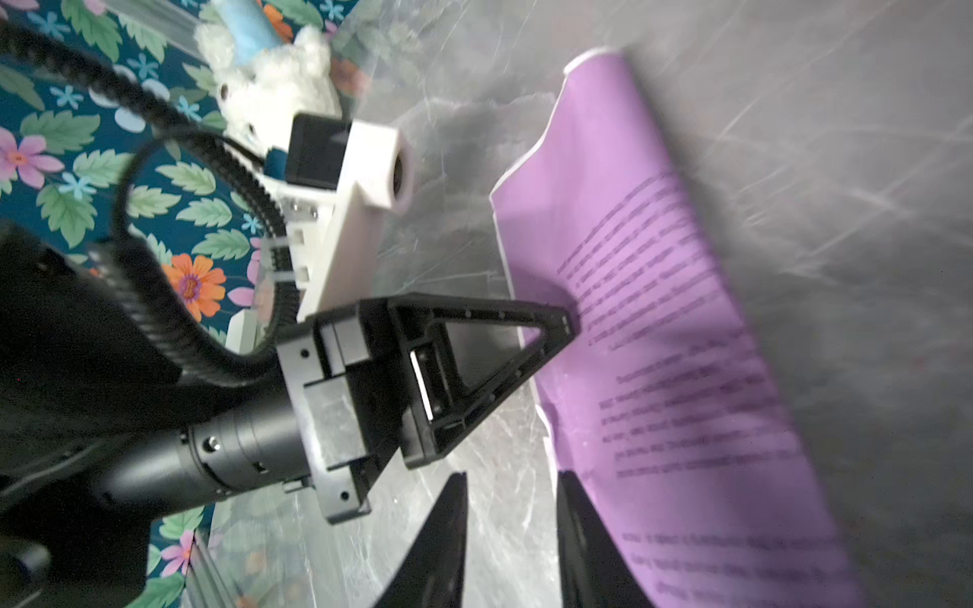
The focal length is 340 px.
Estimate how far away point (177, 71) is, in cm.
55.9
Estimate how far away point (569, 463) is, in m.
0.154
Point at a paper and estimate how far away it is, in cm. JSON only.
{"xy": [664, 326], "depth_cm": 12.9}
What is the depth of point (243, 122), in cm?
36.9
